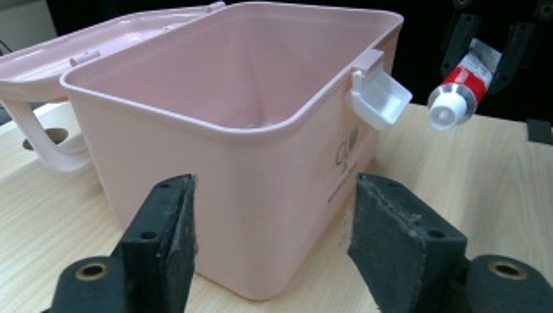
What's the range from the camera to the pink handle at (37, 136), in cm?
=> about 28.9 centimeters
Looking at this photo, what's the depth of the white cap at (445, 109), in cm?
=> about 18.6 centimeters
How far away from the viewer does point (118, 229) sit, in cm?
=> about 29.3 centimeters
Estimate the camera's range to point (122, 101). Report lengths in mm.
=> about 189 millimeters
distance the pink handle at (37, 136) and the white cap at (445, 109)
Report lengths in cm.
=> about 28.8 centimeters
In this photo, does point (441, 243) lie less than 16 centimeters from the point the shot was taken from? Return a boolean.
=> true
